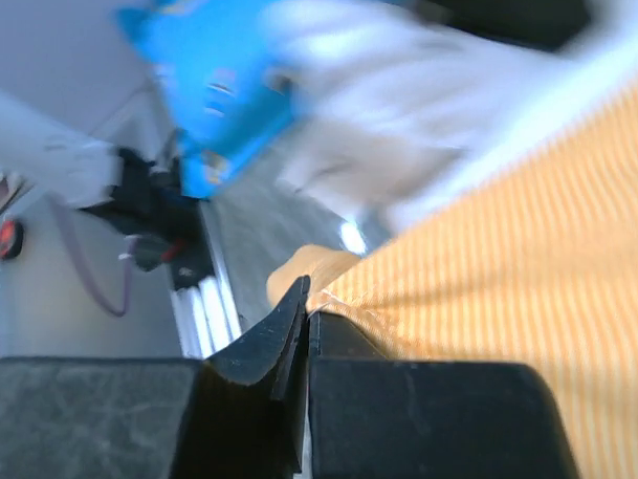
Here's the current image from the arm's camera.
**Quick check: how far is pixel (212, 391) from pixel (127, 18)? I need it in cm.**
I'd say 72 cm.

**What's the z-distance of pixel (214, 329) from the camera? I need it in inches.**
The depth is 20 in.

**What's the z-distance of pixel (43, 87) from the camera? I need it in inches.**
Roughly 26 in from the viewpoint.

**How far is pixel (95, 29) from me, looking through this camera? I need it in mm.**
That's 614 mm.

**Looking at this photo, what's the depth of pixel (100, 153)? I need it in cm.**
44 cm or so.

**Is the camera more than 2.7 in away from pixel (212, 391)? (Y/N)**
N

